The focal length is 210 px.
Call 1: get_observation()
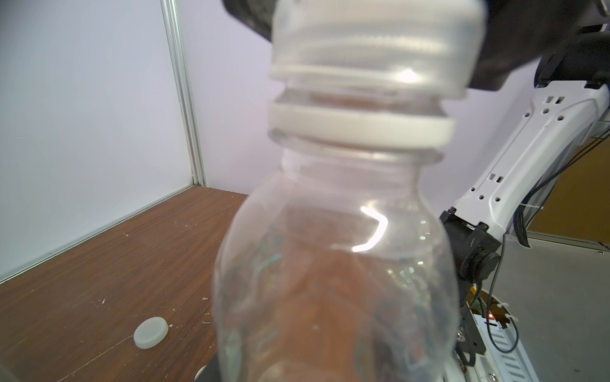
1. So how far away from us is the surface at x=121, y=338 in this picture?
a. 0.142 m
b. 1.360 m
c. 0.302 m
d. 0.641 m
c. 0.302 m
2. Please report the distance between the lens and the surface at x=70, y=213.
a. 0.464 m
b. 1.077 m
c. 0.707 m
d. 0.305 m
a. 0.464 m
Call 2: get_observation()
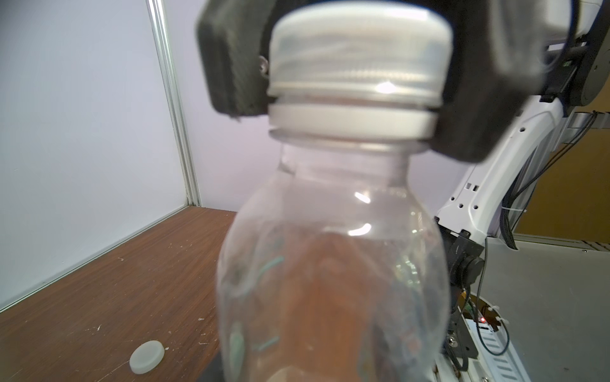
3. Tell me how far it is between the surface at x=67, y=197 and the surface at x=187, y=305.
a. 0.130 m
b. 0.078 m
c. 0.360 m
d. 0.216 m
c. 0.360 m
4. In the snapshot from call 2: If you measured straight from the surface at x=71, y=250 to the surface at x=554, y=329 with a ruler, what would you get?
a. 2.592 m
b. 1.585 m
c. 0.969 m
c. 0.969 m
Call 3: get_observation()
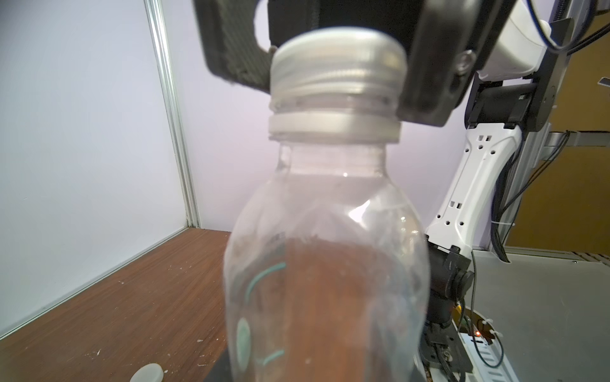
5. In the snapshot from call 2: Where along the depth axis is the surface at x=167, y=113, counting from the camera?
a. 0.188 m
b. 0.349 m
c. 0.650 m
c. 0.650 m
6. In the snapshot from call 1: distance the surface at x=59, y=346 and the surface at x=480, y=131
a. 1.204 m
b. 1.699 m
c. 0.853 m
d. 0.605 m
c. 0.853 m
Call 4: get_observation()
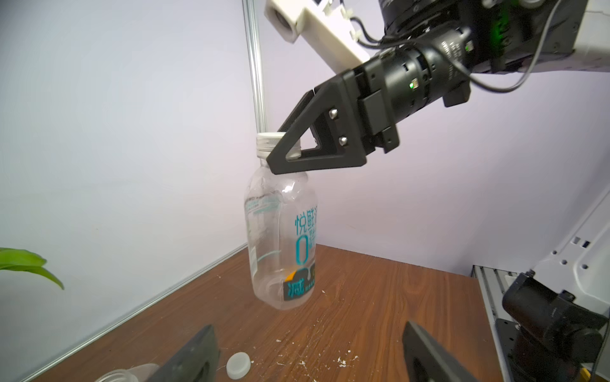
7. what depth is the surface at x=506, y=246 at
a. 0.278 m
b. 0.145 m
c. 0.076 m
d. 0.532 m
d. 0.532 m
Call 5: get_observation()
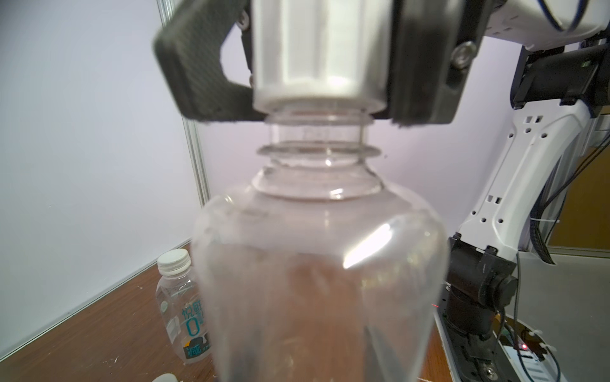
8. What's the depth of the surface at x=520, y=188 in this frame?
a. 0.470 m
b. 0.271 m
b. 0.271 m
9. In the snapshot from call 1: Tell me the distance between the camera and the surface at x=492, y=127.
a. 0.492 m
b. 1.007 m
a. 0.492 m
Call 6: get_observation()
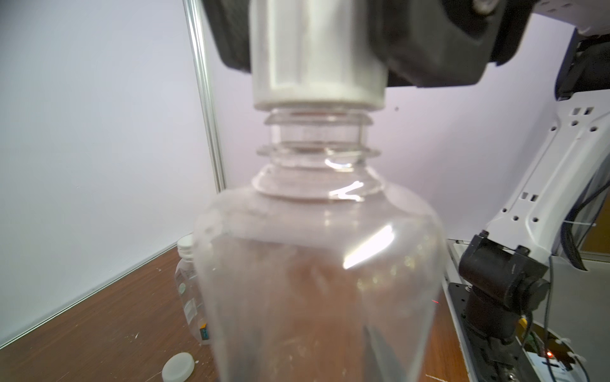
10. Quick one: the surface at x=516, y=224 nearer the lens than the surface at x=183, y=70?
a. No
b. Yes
b. Yes
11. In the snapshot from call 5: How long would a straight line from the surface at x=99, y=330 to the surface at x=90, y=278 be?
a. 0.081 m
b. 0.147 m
b. 0.147 m
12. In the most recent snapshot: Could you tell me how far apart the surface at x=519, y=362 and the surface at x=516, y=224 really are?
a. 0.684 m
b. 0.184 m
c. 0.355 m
b. 0.184 m
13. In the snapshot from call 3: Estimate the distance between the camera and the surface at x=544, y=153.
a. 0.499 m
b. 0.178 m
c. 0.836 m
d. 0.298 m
a. 0.499 m
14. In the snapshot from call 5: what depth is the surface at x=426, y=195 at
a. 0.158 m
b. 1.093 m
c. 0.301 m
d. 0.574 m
d. 0.574 m
